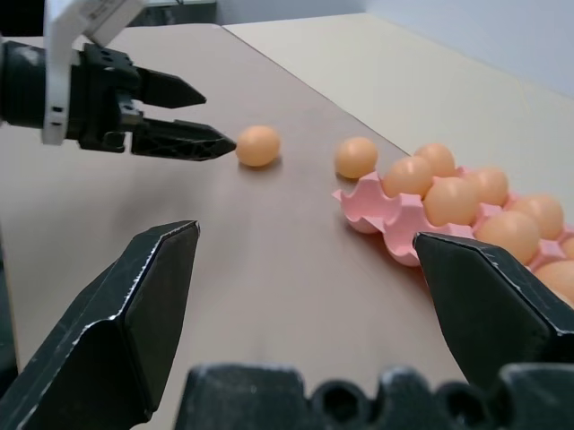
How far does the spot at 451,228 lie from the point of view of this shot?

26.0 centimeters

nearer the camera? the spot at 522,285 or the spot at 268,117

the spot at 522,285

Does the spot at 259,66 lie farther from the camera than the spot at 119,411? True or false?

true

